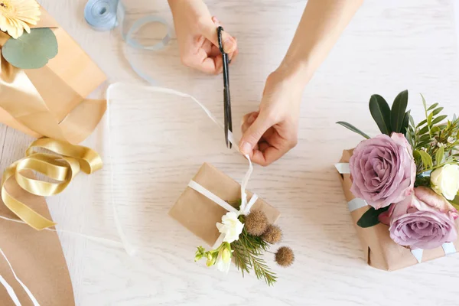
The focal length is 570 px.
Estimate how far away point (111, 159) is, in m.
0.887
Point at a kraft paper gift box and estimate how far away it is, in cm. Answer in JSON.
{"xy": [208, 209], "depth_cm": 83.5}
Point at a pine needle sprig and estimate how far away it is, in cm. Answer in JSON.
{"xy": [252, 257], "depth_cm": 80.8}
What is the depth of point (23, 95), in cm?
79.4
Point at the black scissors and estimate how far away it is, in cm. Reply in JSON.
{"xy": [226, 88], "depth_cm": 85.6}
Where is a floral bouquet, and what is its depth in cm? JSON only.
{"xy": [247, 245], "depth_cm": 80.9}
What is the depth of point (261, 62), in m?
0.903
